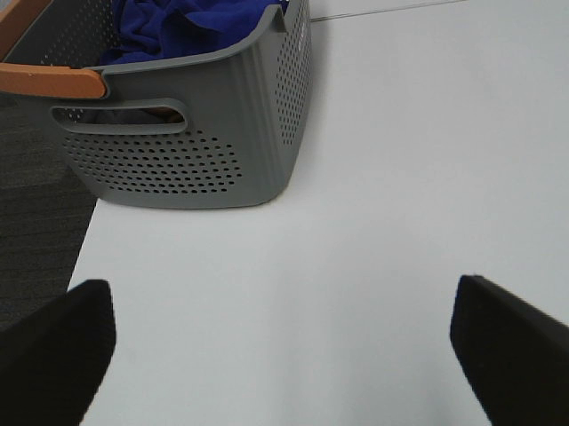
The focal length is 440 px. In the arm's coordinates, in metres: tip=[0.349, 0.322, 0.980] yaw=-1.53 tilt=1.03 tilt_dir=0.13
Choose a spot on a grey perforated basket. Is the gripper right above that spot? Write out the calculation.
Grey perforated basket: at (214, 133)
Where the gripper would land: below the image
Offset right in the image ≈ -0.078 m
Offset up in the image ≈ 0.225 m
Image right, in the arm's axes = (cos(yaw), sin(yaw)) = (cos(-1.53), sin(-1.53)) = (0.041, -0.999)
Image up, in the arm's axes = (-sin(yaw), cos(yaw)) = (0.999, 0.041)
Move = offset right * image right + offset up * image up = -0.078 * (0.041, -0.999) + 0.225 * (0.999, 0.041) = (0.222, 0.087) m
Target = tip + move = (0.349, 0.322) + (0.222, 0.087) = (0.571, 0.409) m
Distance to move = sqrt(0.222^2 + 0.087^2) = 0.238 m
Lined up (within 0.02 m)? 0.238 >= 0.02, so no
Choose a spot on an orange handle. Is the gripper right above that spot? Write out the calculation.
Orange handle: at (53, 80)
Where the gripper would land: below the image
Offset right in the image ≈ -0.184 m
Offset up in the image ≈ 0.224 m
Image right, in the arm's axes = (cos(yaw), sin(yaw)) = (cos(-1.53), sin(-1.53)) = (0.041, -0.999)
Image up, in the arm's axes = (-sin(yaw), cos(yaw)) = (0.999, 0.041)
Move = offset right * image right + offset up * image up = -0.184 * (0.041, -0.999) + 0.224 * (0.999, 0.041) = (0.216, 0.193) m
Target = tip + move = (0.349, 0.322) + (0.216, 0.193) = (0.565, 0.515) m
Distance to move = sqrt(0.216^2 + 0.193^2) = 0.290 m
Lined up (within 0.02 m)? 0.290 >= 0.02, so no
